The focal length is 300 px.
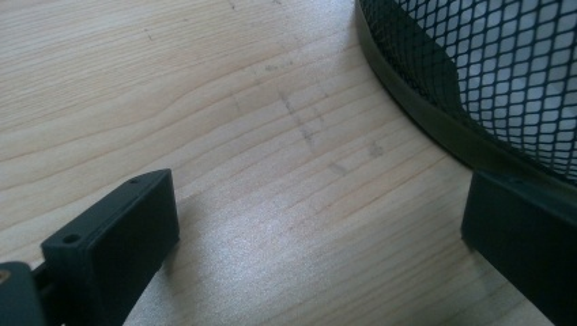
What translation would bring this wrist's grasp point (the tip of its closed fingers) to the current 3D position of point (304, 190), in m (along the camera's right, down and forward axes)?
(-0.004, 0.003, -0.003)

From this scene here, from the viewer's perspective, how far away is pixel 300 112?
4.84 inches

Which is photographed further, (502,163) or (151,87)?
(151,87)

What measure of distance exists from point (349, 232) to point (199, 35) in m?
0.111

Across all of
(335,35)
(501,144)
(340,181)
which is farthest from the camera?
(335,35)

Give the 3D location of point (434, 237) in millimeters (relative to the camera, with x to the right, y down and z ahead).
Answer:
(52, 26, 104)

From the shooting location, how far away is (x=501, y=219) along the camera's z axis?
0.234 ft

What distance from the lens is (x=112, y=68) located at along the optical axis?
13.0cm

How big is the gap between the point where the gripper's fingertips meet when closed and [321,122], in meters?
0.025

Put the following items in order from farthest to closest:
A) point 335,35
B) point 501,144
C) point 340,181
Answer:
point 335,35, point 340,181, point 501,144

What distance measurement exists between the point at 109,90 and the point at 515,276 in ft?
0.504

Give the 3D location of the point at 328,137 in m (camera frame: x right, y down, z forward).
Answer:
(0.016, -0.010, 0.119)

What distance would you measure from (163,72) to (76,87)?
0.037 metres

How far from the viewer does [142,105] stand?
4.86 inches

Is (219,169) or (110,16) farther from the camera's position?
(110,16)

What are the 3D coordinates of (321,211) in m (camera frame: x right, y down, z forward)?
(0.012, 0.017, 0.107)

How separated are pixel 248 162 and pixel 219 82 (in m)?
0.040

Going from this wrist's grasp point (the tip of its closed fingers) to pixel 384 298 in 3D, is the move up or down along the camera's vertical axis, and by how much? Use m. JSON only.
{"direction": "down", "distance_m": 0.037}

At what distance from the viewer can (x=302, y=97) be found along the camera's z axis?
126 millimetres

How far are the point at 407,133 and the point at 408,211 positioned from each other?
0.032 meters

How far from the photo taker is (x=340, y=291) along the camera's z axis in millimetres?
97

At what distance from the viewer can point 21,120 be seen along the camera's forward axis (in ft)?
0.394

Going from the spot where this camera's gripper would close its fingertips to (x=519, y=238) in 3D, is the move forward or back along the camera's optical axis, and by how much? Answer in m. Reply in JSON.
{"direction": "back", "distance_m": 0.047}

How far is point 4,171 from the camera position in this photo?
111 millimetres

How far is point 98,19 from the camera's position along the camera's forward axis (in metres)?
0.141

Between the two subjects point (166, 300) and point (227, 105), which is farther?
point (227, 105)
